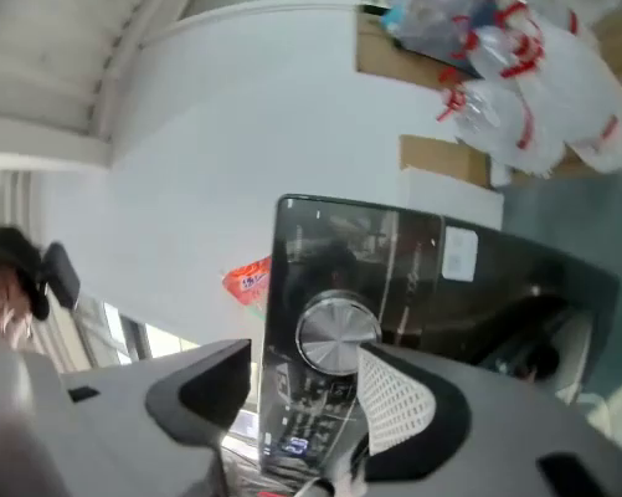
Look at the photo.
Is the dial at (334,332) in excess of 11 inches from the lens?
no

Please tell me the depth of the point at (202,157) as seen from the camera. Use inches. Round it.
about 35 inches

Estimate the distance that separates the point at (267,92) and the point at (180,342). Use inches. Round it.
about 82 inches

What is the distance between the camera and the point at (210,254)? Use inches. Round it.
about 38 inches

